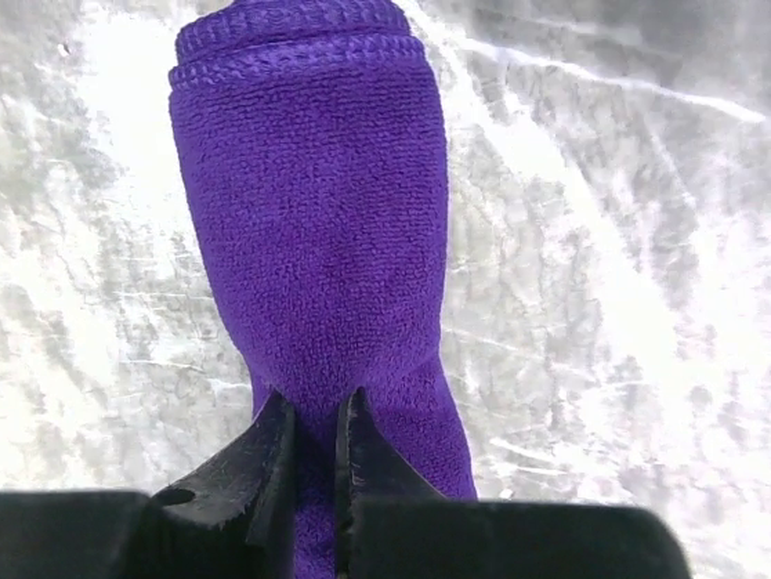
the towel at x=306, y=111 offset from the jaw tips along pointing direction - 0.9in
